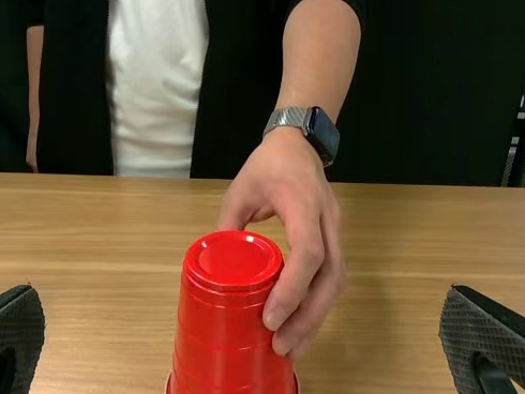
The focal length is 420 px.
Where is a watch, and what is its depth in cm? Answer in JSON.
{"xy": [318, 129], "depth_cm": 33.9}
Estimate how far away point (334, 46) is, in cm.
41.6
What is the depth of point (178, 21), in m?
0.590
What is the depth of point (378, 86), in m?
0.851
